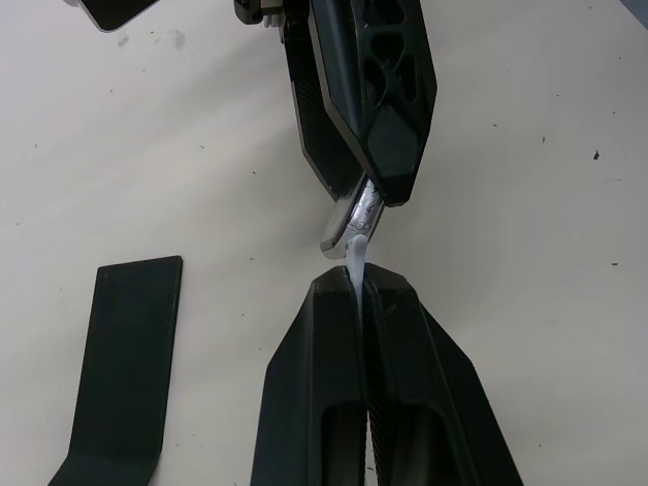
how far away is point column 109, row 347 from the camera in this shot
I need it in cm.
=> About 21.5 cm
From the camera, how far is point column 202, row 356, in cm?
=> About 19.6 cm
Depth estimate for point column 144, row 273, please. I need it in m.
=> About 0.223 m
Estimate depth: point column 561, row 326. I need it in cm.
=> About 14.6 cm
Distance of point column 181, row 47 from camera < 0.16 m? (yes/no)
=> No
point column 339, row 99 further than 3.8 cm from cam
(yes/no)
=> Yes
